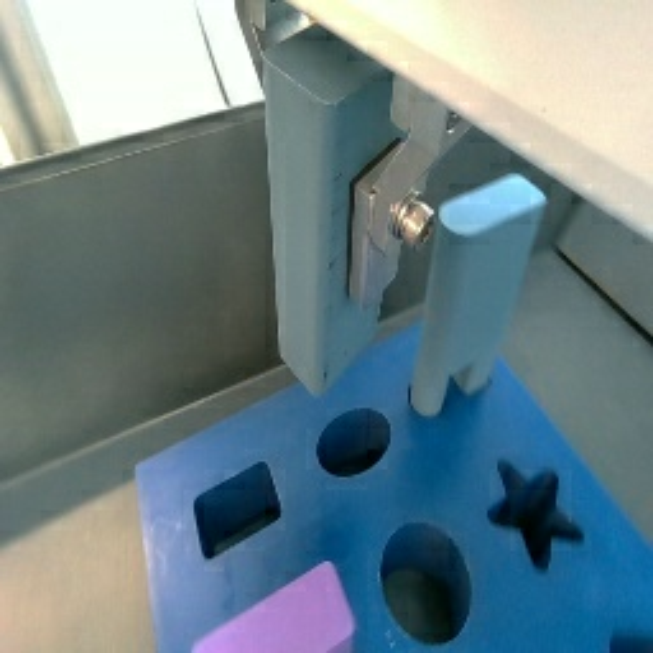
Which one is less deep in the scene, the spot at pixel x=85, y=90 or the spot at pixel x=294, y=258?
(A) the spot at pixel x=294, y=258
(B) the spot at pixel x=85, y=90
A
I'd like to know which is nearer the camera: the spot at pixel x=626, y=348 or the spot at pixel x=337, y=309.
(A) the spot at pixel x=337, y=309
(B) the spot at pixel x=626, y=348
A
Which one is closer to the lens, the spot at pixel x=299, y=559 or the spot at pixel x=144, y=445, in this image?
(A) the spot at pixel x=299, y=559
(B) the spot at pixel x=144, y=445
A
